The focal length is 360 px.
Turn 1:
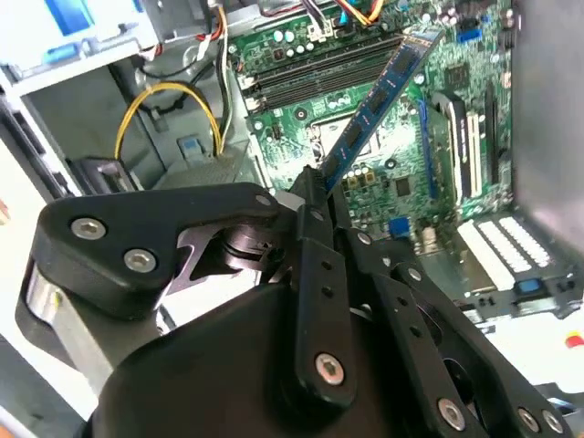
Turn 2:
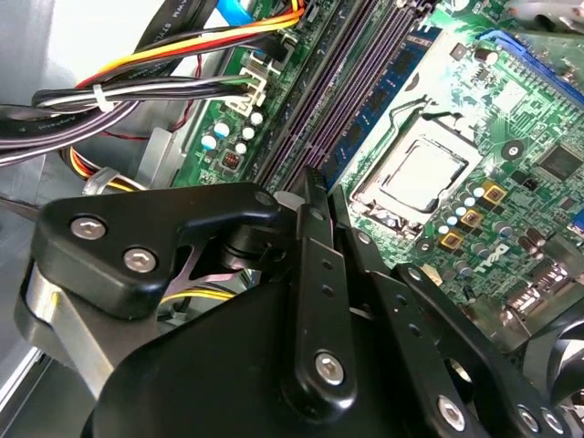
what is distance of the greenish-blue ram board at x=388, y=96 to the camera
About 15.3 cm.

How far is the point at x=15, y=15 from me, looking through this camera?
About 17.8 cm.

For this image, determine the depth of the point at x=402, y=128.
About 18.9 cm.

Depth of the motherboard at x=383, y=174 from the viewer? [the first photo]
About 37.9 cm.

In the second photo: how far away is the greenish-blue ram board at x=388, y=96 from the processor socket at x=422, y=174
About 6.2 cm.

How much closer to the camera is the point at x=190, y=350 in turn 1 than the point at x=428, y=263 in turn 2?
17.3 cm.

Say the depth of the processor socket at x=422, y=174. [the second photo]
About 19.9 cm.

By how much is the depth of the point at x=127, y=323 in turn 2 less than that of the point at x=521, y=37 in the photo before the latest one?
22.7 cm.

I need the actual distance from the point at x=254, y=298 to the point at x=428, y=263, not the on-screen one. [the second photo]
About 18.3 cm.

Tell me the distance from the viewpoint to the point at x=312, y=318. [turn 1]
About 7.5 cm.

